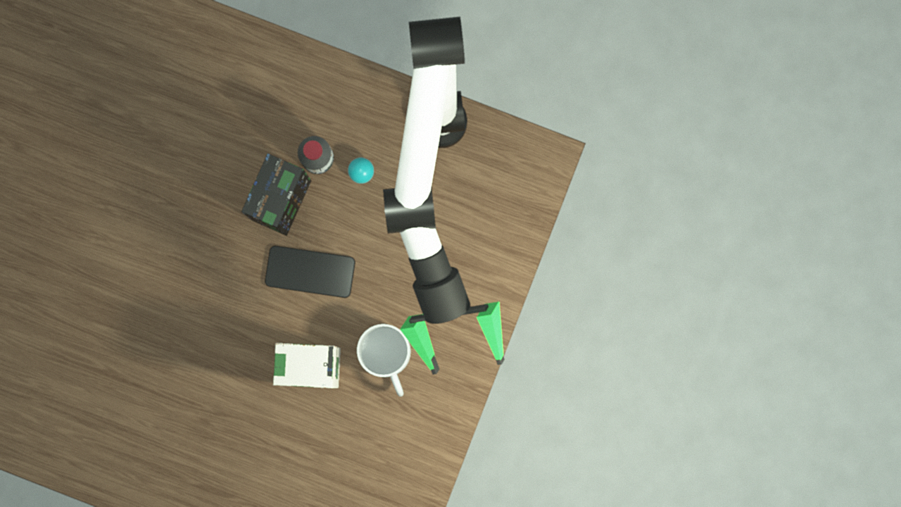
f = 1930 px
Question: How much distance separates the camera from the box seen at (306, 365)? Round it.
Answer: 3.0 m.

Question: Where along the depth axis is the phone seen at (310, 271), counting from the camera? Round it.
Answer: 3.2 m.

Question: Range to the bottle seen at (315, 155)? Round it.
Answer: 3.1 m.

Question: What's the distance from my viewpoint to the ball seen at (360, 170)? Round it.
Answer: 3.2 m.

